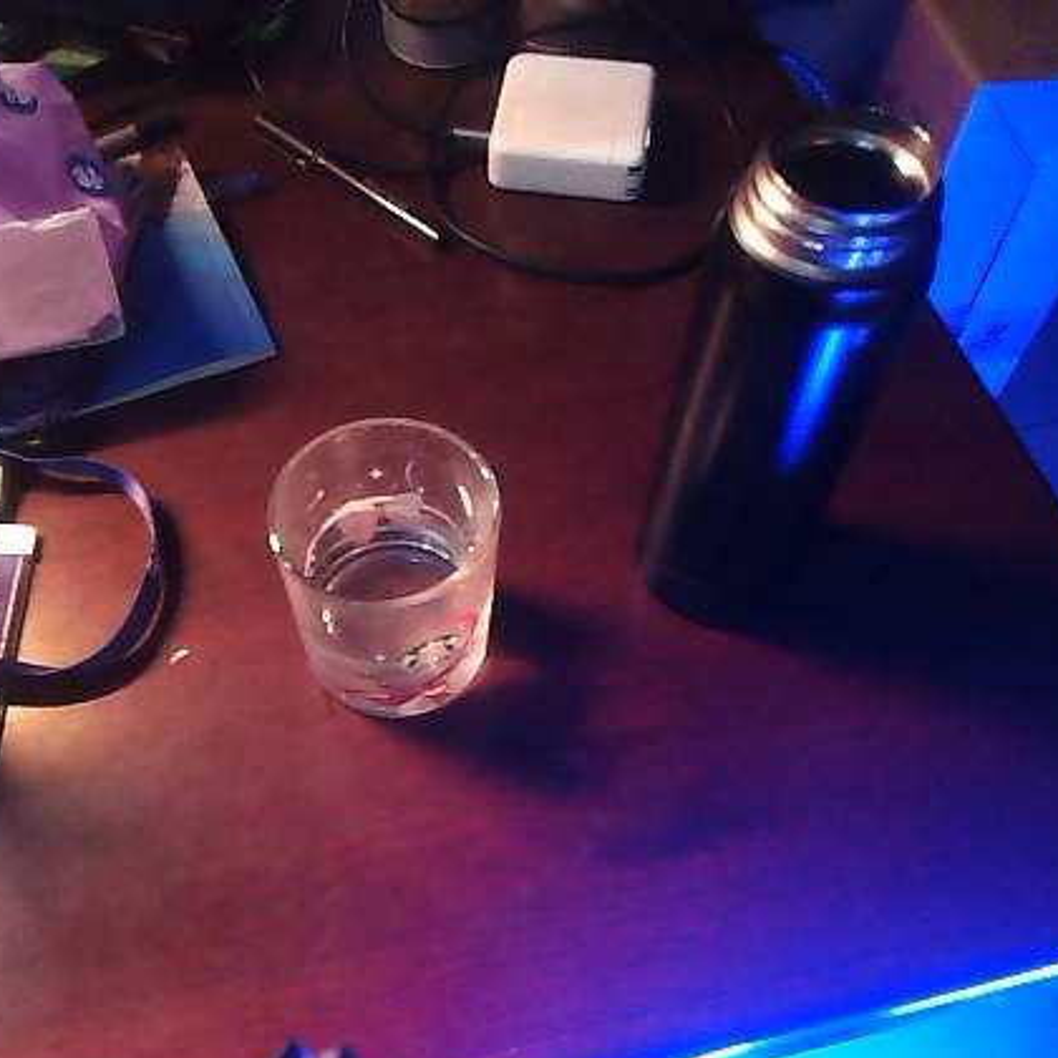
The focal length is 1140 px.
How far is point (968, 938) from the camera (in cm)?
39.9
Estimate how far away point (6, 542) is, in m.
0.48
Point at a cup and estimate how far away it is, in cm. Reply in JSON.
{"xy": [386, 505], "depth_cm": 42.7}
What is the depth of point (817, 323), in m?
0.33
